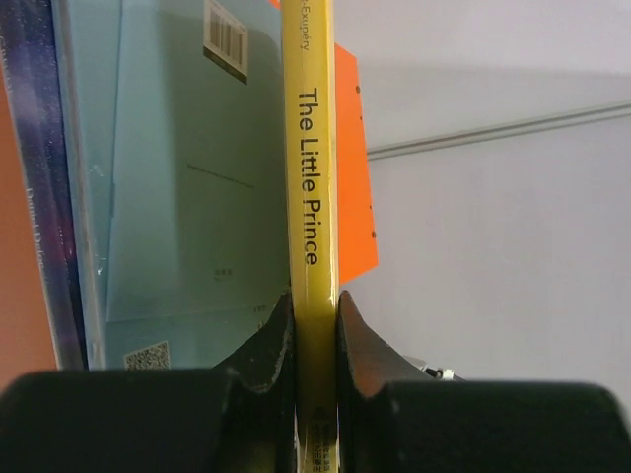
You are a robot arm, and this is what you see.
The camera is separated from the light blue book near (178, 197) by 16 cm.
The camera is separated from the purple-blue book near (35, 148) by 13 cm.
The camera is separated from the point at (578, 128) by 86 cm.
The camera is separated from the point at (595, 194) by 84 cm.
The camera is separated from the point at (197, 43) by 18 cm.
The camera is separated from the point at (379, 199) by 108 cm.
